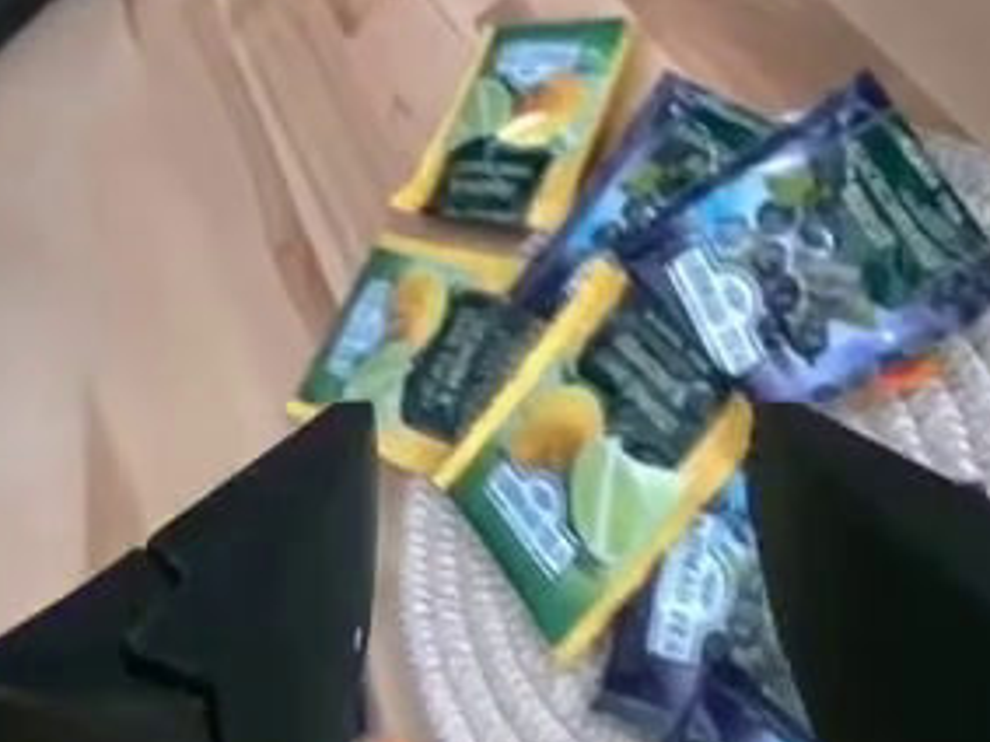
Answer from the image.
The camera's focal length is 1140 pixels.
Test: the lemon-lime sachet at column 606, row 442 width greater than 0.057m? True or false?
true
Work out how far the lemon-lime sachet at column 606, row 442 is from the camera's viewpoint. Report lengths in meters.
0.278m
